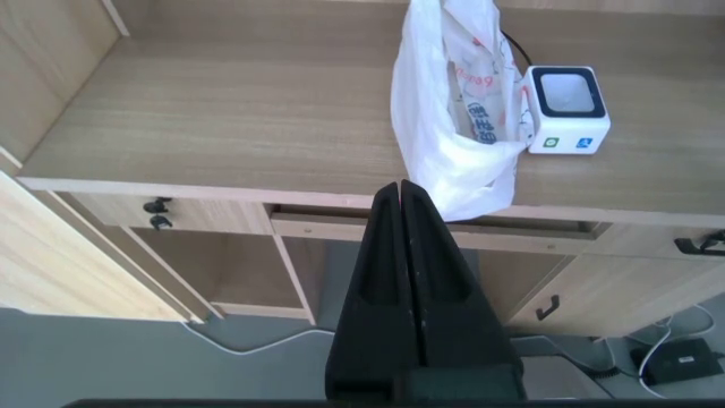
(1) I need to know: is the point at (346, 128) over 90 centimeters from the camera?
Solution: no
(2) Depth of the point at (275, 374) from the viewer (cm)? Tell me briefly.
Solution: Roughly 101.9 centimeters from the viewpoint.
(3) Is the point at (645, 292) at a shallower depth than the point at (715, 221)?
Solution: no
